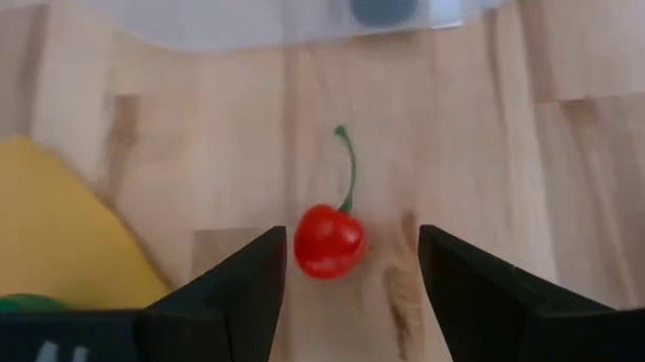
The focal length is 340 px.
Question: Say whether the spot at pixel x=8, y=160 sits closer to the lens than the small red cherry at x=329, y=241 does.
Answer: no

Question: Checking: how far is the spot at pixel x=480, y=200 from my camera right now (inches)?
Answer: approximately 4.7 inches

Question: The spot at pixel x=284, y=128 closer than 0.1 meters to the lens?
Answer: no

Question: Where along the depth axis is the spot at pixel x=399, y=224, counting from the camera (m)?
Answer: approximately 0.123 meters

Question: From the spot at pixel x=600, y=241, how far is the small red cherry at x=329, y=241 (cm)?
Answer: approximately 9.0 centimeters

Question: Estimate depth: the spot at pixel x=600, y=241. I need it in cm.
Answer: approximately 11.1 centimeters

